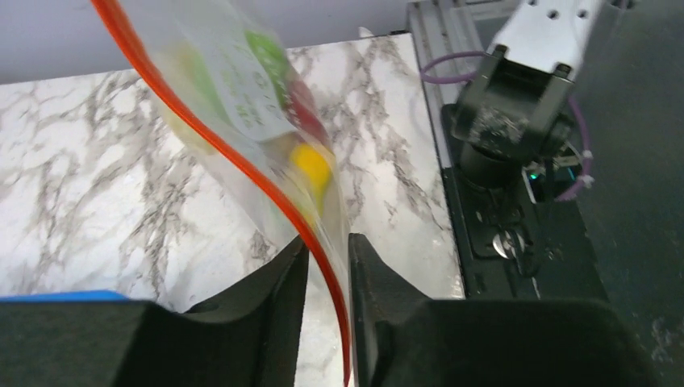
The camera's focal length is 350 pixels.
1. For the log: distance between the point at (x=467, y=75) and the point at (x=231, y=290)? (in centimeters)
45 centimeters
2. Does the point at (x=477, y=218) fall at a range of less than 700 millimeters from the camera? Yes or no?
yes
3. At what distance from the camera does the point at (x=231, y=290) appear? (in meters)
0.09 meters
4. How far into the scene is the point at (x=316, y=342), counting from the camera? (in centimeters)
32 centimeters
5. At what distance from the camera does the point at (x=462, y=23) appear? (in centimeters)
51 centimeters
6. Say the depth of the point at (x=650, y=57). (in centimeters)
44 centimeters
